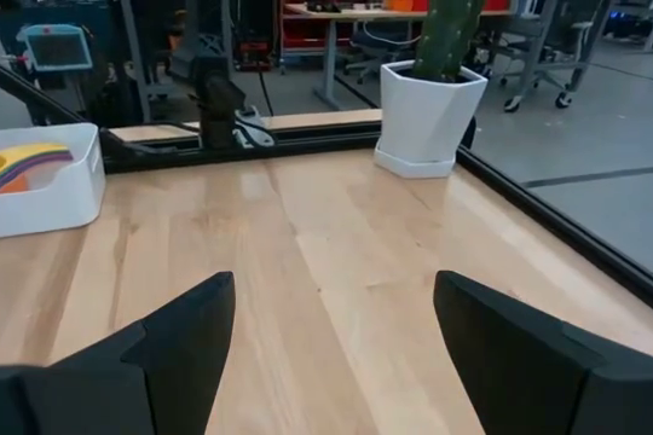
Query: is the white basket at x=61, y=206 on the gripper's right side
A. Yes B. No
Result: B.
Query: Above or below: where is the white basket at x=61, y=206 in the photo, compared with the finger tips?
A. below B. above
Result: B.
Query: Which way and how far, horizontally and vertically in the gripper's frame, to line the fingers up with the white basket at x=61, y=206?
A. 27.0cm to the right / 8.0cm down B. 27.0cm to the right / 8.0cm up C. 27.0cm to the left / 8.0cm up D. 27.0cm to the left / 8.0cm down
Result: D.
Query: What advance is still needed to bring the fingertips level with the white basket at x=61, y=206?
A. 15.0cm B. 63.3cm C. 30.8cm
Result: C.
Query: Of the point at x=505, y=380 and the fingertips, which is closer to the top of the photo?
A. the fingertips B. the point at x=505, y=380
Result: A.
